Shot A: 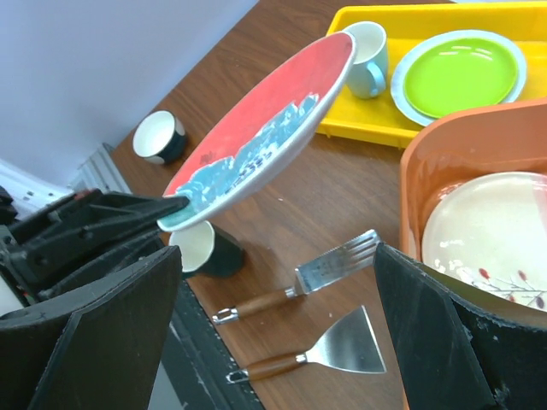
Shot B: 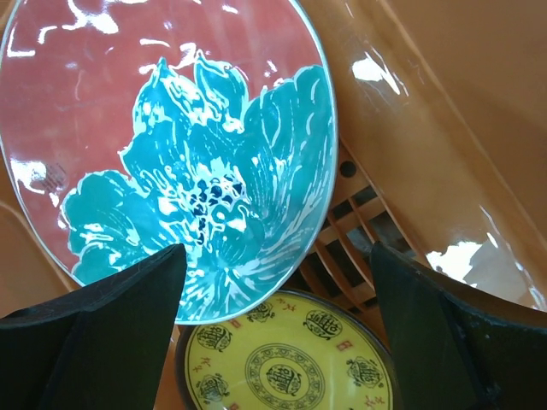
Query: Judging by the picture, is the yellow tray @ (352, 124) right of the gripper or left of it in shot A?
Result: Right
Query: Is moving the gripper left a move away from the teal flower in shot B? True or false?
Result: False
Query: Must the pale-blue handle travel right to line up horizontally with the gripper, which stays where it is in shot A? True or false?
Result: False
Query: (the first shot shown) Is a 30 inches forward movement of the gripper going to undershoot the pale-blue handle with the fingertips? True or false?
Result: False
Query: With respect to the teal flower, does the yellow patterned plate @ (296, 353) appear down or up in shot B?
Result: Down
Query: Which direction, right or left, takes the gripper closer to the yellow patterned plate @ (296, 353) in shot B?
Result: Right
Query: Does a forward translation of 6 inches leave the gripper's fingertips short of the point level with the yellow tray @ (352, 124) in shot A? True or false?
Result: True
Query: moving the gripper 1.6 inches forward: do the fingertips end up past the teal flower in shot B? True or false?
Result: False
